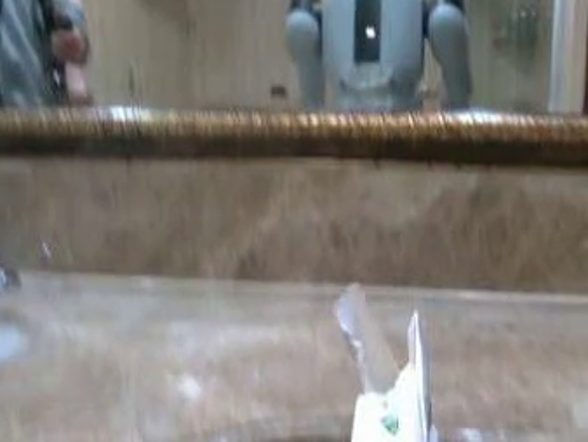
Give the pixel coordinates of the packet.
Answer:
(394, 404)

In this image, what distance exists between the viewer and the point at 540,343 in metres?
0.544

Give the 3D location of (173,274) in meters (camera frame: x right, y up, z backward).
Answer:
(-0.166, -0.059, -0.842)

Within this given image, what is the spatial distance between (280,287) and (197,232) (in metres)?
0.132

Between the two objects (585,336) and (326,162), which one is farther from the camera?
(326,162)

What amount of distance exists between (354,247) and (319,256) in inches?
1.93

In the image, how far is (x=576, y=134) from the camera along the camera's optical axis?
67.0cm

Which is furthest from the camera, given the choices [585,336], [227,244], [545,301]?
[227,244]

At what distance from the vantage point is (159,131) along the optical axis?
0.820m

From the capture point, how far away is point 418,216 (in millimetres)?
747

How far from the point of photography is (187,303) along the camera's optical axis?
0.723m

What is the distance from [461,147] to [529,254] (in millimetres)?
141

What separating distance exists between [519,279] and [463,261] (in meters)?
0.077

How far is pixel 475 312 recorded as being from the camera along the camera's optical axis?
66.1 centimetres

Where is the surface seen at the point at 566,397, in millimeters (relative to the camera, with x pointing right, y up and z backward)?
(219, -106, -422)

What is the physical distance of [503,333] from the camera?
0.581 meters

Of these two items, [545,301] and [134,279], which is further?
[134,279]

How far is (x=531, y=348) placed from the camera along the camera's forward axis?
0.531 m
